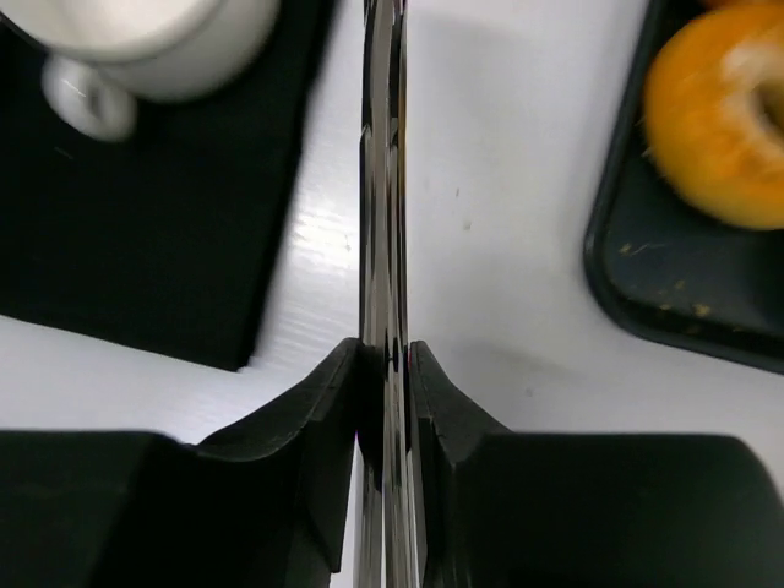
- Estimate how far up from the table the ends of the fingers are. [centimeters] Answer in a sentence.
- I'd estimate 7.8 cm.
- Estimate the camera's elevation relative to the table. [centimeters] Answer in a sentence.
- The camera is at 22.6 cm.
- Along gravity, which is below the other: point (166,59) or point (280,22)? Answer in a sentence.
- It's point (280,22).
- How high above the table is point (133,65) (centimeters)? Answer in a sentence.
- It's 5.0 cm up.
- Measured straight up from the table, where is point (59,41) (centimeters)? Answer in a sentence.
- It's 5.5 cm up.
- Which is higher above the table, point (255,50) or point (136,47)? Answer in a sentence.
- It's point (136,47).
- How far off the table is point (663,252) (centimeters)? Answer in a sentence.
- Its height is 0.0 cm.
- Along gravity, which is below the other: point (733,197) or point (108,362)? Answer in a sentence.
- Point (108,362) is lower.
